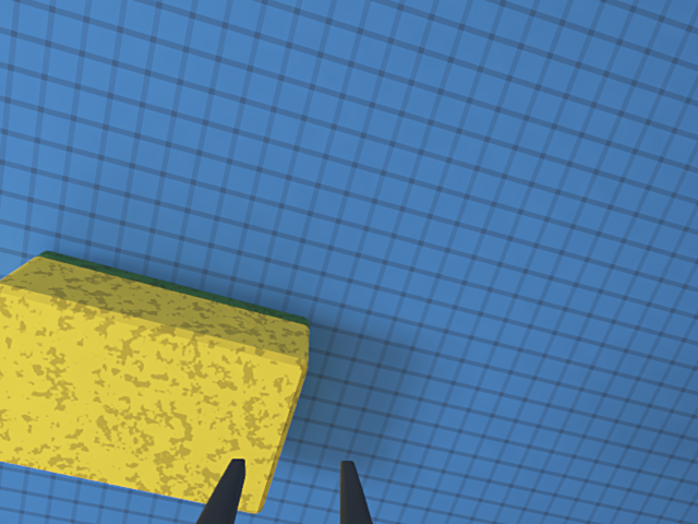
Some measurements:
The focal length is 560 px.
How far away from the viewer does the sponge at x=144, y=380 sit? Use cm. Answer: 18.8
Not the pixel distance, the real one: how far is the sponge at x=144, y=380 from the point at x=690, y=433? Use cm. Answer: 23.1
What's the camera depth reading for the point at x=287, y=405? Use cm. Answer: 19.4
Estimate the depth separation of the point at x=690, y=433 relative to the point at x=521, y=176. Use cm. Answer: 4.2
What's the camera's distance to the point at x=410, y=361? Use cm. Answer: 23.2
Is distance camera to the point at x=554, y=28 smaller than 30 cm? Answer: Yes
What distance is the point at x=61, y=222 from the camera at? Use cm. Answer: 20.6
